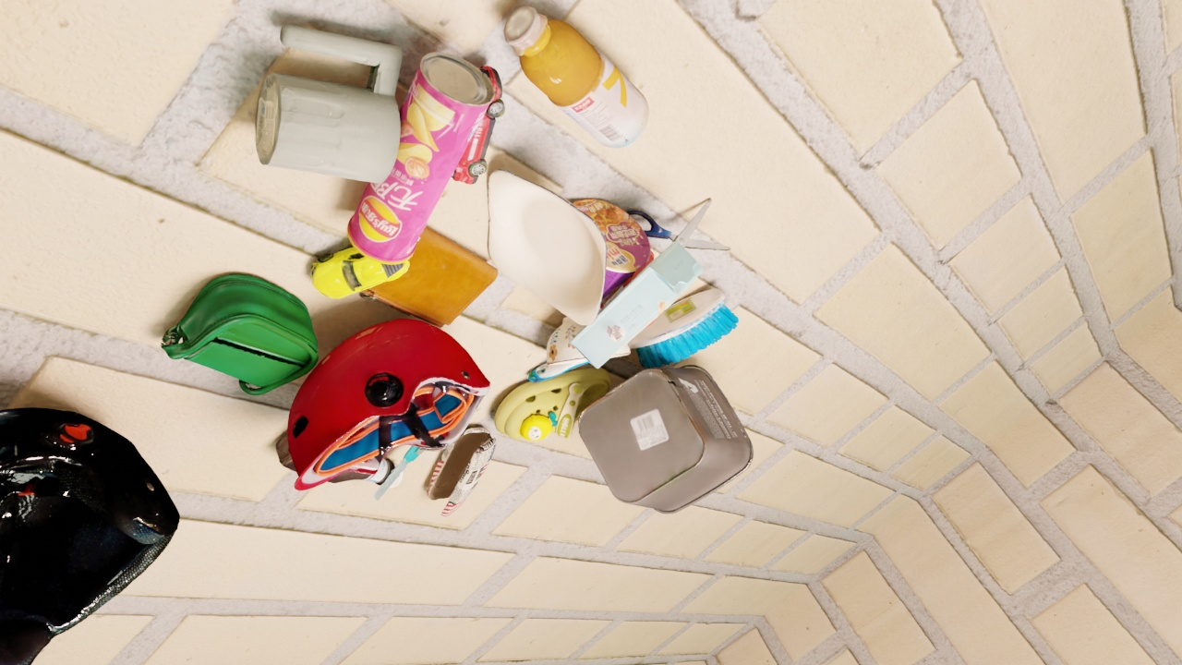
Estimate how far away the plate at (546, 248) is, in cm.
93.4
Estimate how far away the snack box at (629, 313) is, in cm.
101.3
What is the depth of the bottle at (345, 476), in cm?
113.4
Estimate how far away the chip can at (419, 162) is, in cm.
79.8
